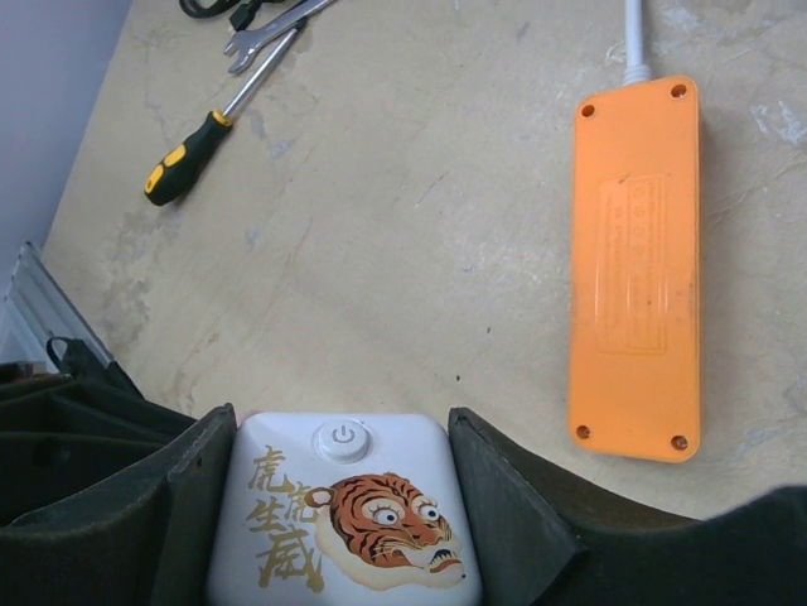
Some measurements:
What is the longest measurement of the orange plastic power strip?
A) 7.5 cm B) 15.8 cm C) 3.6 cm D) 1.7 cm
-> B
